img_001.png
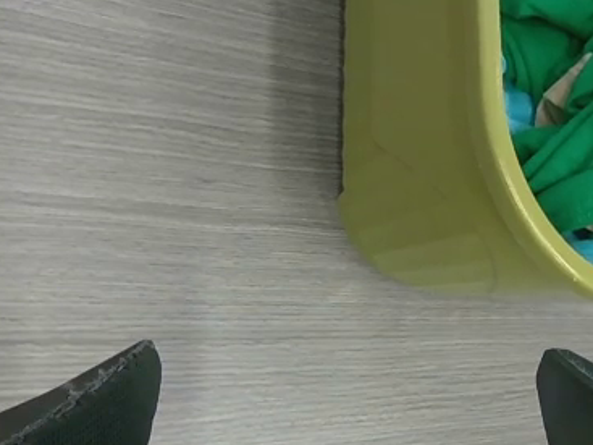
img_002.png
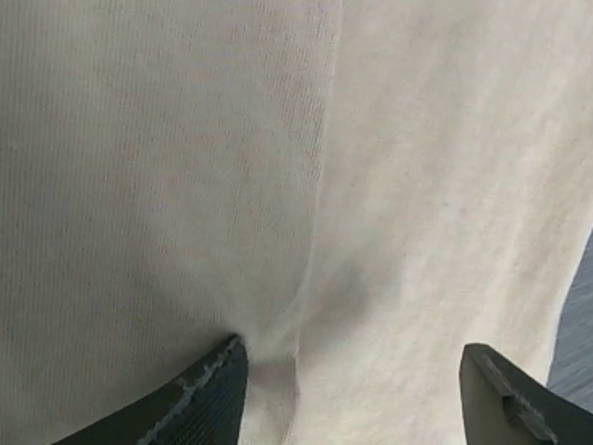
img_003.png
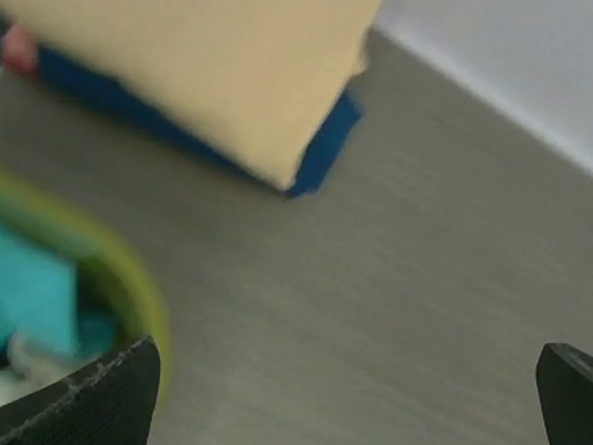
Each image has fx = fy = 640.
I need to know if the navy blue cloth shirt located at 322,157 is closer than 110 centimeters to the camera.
Yep.
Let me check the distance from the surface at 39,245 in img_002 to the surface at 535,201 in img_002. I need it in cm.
Roughly 14.2 centimeters.
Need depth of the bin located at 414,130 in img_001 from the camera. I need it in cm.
Roughly 28.2 centimeters.
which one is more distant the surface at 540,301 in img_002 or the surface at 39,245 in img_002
The surface at 540,301 in img_002.
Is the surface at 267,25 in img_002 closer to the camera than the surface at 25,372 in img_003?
Yep.
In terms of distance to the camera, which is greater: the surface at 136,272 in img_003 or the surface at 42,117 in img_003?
The surface at 42,117 in img_003.
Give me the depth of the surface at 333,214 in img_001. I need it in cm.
Roughly 37.6 centimeters.
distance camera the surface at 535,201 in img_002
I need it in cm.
Roughly 19.3 centimeters.
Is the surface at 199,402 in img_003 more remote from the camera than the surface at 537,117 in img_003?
Nope.
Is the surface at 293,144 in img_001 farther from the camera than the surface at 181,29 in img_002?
Yep.
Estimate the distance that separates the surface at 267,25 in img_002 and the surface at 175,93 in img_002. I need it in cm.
Roughly 2.3 centimeters.
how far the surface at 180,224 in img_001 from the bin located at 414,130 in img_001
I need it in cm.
Roughly 13.3 centimeters.
